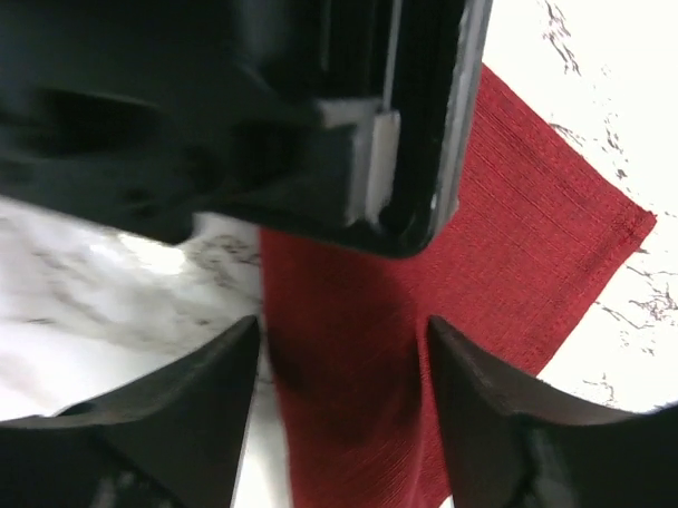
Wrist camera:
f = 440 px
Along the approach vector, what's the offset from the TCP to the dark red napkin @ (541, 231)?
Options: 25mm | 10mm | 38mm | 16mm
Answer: 38mm
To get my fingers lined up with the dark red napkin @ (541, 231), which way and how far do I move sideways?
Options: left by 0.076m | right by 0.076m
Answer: right by 0.076m
